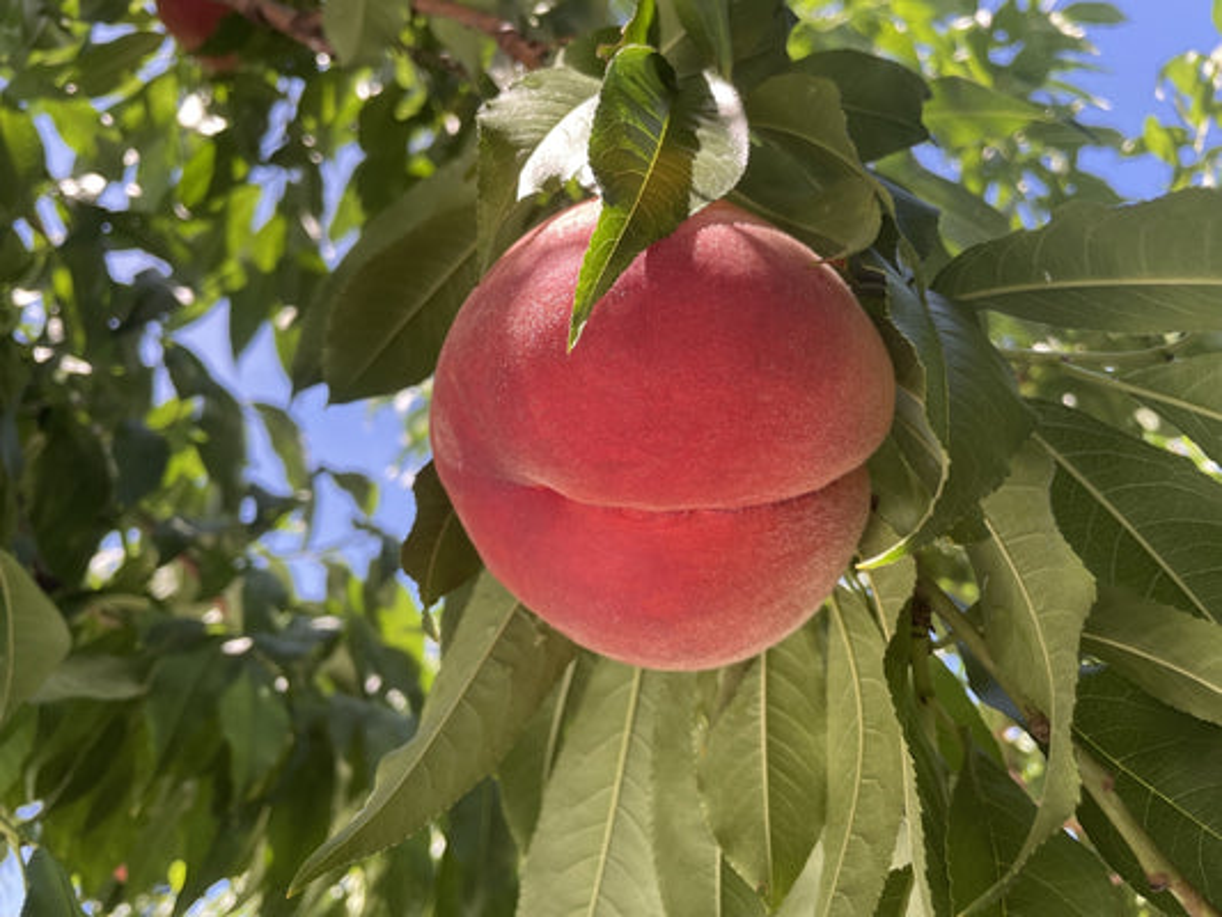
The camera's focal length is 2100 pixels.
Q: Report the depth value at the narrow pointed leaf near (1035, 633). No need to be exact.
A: Close to 38 centimeters.
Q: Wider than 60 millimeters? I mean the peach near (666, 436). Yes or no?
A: Yes
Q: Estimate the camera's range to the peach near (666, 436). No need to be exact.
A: Its depth is about 35 centimeters.
